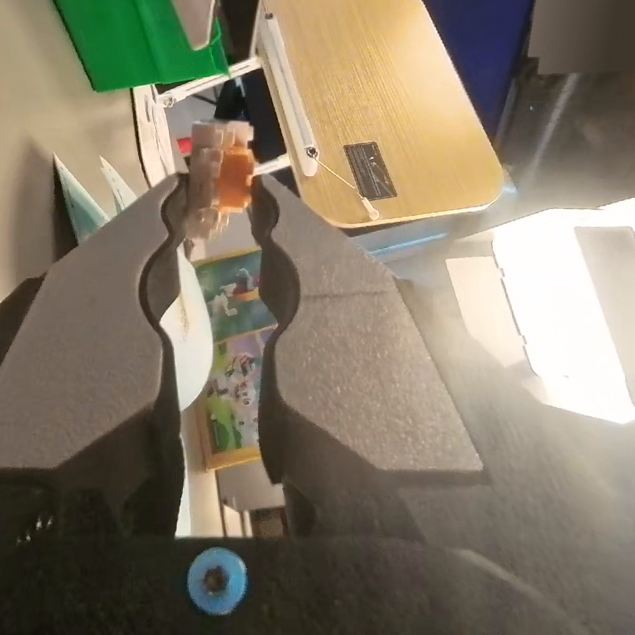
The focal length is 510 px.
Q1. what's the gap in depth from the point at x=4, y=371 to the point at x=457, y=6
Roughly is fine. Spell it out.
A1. one hundred forty-nine centimetres

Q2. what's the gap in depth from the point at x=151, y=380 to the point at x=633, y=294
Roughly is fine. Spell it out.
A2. fifty centimetres

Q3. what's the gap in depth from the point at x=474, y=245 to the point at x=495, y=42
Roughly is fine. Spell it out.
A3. ninety centimetres

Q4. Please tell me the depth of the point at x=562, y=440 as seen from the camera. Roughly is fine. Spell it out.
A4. eight centimetres

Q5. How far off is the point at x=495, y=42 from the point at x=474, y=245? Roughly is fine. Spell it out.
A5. one hundred twenty-seven centimetres

